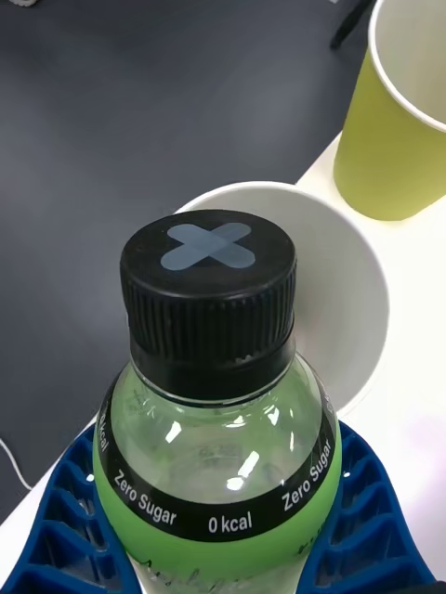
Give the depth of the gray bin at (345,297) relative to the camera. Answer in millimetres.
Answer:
355 mm
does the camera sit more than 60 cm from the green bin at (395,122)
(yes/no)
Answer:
no
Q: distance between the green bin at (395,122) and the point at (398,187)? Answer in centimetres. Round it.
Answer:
11 cm
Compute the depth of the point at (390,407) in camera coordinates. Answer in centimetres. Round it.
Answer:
48 cm
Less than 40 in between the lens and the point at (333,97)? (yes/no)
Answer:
no
